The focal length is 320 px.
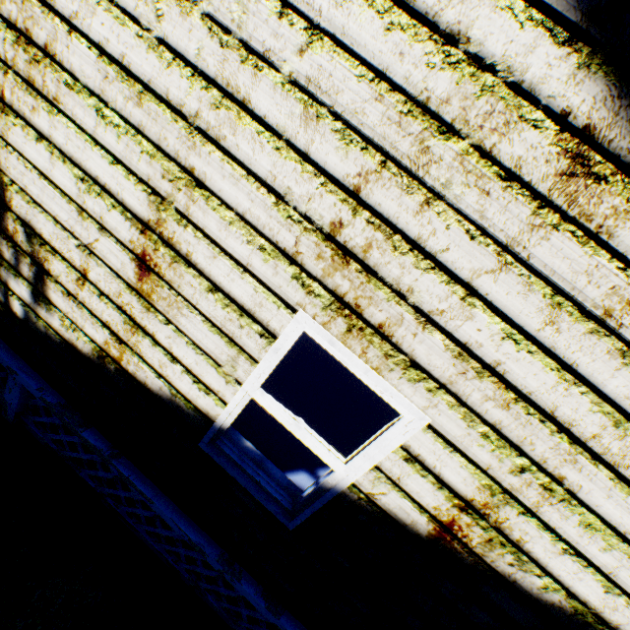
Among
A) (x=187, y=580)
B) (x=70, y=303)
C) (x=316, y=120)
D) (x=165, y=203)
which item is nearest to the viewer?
(x=316, y=120)

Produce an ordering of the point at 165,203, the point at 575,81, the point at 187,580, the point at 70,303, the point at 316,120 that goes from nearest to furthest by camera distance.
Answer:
the point at 575,81 < the point at 316,120 < the point at 165,203 < the point at 70,303 < the point at 187,580

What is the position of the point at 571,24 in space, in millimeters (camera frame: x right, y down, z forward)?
(995, -1129, 1223)

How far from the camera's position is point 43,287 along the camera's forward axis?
275 centimetres

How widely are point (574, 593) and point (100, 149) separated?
4129 mm

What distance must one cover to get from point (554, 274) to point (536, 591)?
6.65 feet

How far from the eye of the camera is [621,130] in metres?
1.26

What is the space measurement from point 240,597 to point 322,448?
2.37m

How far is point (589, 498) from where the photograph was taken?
1.72 metres

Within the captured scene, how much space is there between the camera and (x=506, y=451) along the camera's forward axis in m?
1.80

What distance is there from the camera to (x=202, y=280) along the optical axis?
2.16m

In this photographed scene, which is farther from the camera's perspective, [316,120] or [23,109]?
[23,109]

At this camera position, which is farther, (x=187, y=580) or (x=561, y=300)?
(x=187, y=580)

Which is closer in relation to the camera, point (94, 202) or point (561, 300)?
point (561, 300)

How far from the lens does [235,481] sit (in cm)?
265

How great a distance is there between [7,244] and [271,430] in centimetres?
351

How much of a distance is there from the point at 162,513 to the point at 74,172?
2.98 meters

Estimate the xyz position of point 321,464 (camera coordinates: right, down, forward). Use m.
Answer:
(0.09, 2.15, 4.55)

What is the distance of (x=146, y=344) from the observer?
2.53 metres

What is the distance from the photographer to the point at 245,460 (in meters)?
2.76

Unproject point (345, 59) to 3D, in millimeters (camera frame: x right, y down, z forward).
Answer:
(144, -1222, 1507)

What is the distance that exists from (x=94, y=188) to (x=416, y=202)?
221 centimetres

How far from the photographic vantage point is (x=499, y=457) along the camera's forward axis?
182 cm
